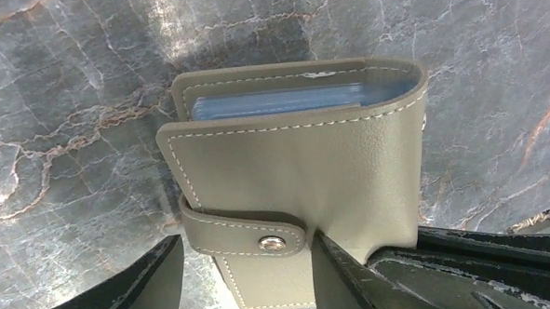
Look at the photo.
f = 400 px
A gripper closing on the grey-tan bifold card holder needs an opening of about 7.5 cm.
